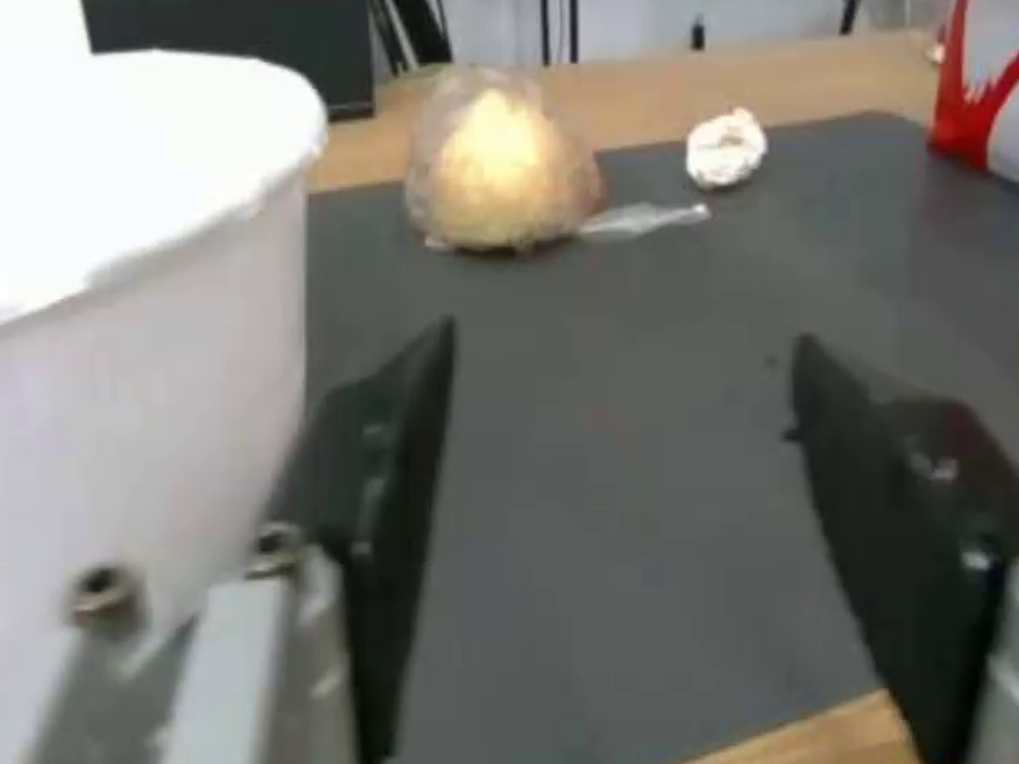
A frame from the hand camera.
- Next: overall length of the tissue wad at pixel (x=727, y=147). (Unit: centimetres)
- 5.2 centimeters
